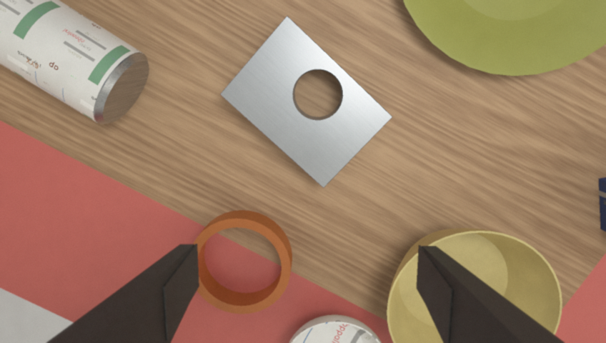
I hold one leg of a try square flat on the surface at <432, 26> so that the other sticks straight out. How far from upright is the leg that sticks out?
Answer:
23 deg
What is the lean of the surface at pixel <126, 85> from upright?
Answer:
0 deg
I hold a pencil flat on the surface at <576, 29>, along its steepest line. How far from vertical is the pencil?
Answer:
67 deg
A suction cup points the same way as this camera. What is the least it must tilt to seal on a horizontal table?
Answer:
13 deg
